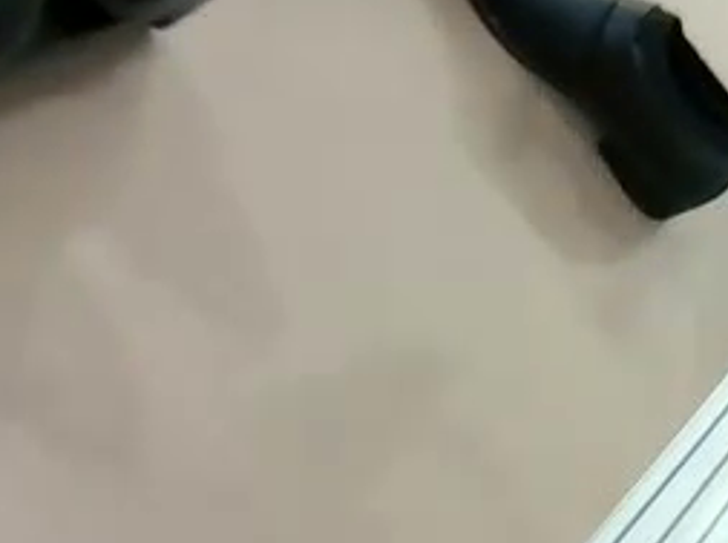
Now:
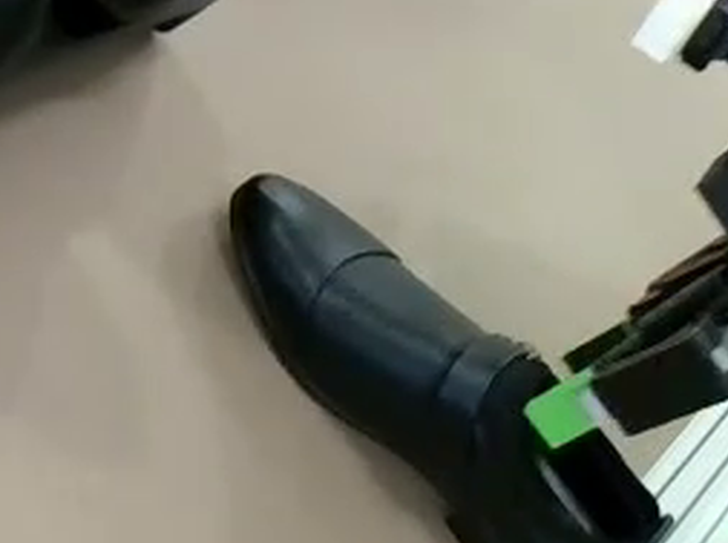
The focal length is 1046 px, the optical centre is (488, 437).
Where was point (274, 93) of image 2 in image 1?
[271, 91]
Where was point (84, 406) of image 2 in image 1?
[81, 404]
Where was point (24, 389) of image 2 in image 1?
[20, 387]
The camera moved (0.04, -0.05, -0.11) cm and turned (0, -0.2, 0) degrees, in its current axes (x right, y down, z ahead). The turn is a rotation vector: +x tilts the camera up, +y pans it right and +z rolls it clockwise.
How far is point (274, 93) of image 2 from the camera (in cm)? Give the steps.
Same point in image 1: (271, 91)
Lens distortion: too large to triangulate
Estimated depth ~ 55.7 cm
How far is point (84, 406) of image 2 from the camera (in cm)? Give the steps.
Same point in image 1: (81, 404)
Lens distortion: too large to triangulate
Estimated depth ~ 44.8 cm
